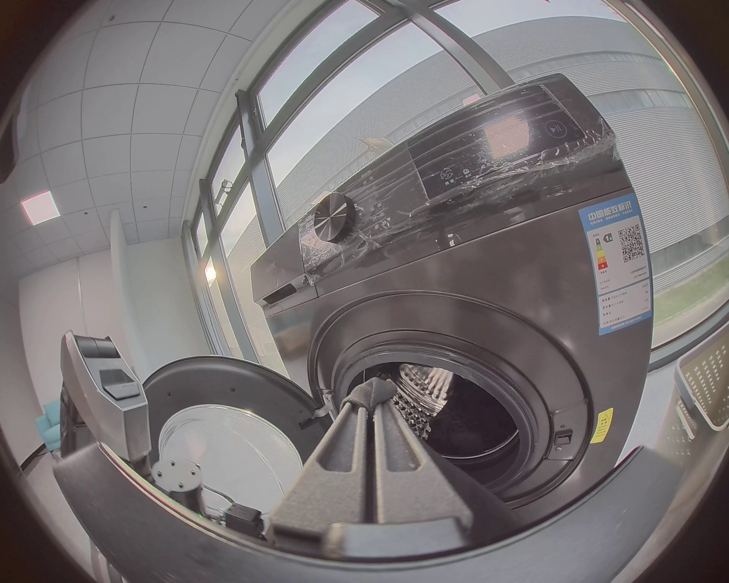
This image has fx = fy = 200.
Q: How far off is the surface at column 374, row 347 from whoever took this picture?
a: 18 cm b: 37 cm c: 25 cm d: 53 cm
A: c
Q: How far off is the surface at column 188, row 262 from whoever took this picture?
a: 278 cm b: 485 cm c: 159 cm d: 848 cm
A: a
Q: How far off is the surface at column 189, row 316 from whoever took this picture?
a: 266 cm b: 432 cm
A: a
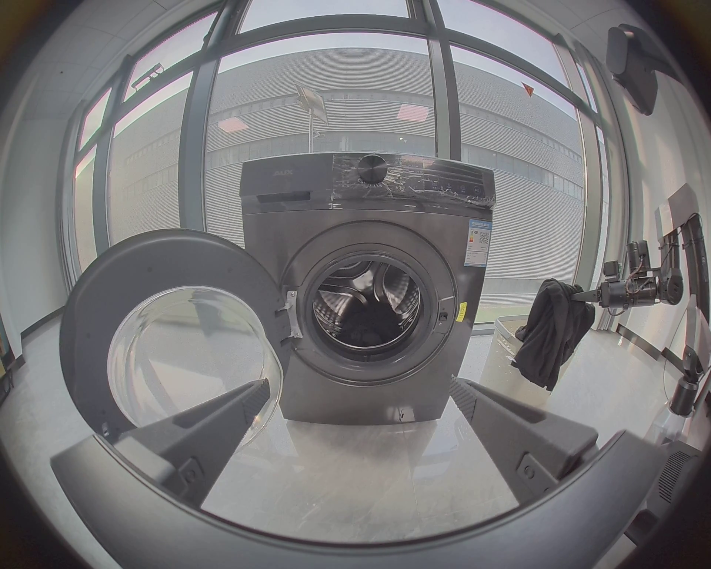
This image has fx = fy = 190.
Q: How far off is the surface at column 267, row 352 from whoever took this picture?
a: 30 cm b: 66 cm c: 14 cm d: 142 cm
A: a
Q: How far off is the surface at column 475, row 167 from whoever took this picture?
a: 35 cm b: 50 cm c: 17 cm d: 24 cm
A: a
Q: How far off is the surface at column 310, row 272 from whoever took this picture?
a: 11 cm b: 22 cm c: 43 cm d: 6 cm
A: c
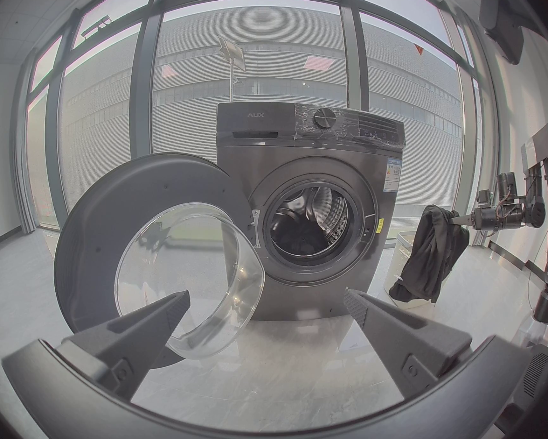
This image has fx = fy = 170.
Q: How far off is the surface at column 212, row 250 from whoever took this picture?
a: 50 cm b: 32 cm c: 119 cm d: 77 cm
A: b
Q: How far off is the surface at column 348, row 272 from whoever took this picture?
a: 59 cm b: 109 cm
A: a
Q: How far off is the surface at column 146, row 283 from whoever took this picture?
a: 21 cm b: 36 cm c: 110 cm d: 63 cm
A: a
